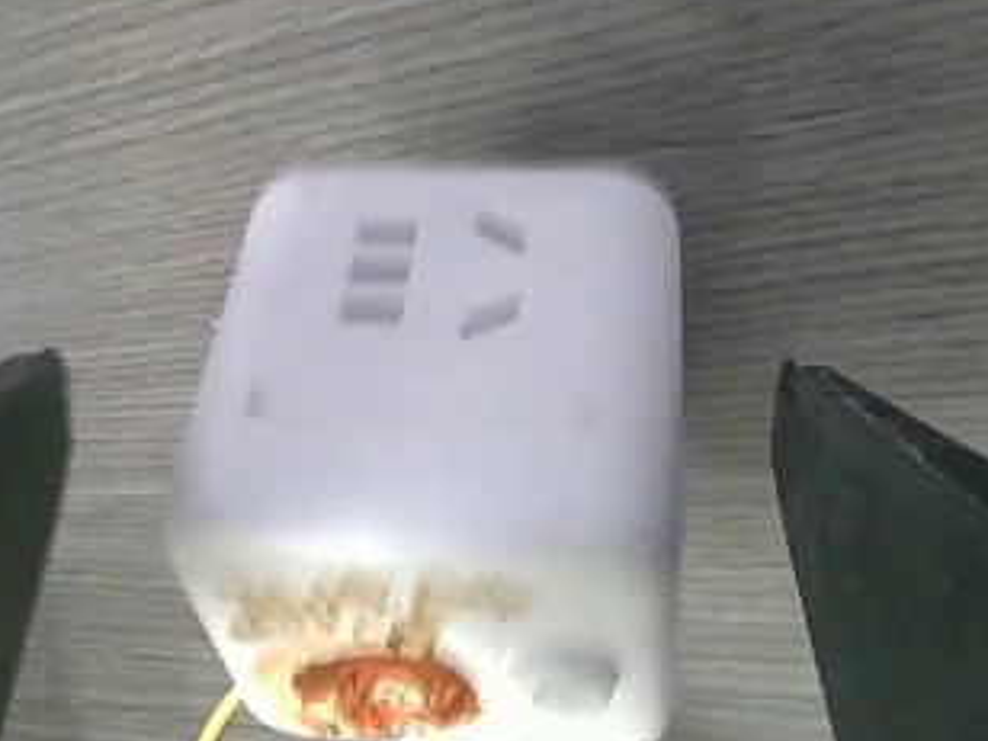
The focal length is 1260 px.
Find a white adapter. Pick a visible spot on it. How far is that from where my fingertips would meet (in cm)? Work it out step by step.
Where the fingertips would meet: pixel (411, 387), depth ≈ 14.9 cm
White adapter: pixel (425, 534), depth ≈ 11.7 cm
Forward = object depth - fingertip depth = 11.7 - 14.9 = -3.2 cm
Right of the fingertips ≈ 0.2 cm
Down from the fingertips ≈ 1.0 cm
Total distance = sqrt(forward^2 + right^2 + down^2) = sqrt((-3.2)^2 + 0.2^2 + 1.0^2) = 3.4 cm
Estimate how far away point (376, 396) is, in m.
0.125
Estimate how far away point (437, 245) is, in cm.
13.9
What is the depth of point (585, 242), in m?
0.136
